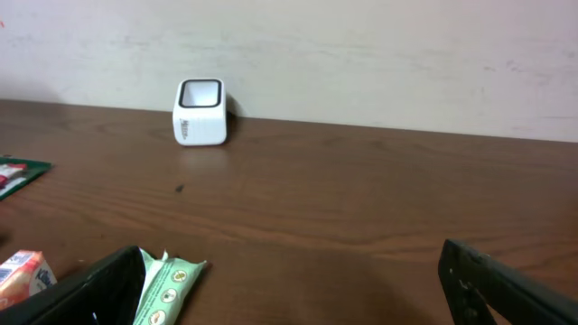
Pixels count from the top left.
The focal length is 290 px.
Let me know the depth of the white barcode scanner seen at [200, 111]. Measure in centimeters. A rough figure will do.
About 49 centimeters from the camera.

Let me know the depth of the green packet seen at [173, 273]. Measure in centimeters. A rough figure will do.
About 26 centimeters from the camera.

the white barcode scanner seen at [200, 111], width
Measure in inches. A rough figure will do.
My estimate is 3 inches.

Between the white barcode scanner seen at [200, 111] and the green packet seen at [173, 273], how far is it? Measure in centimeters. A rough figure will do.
Best guess: 30 centimeters.

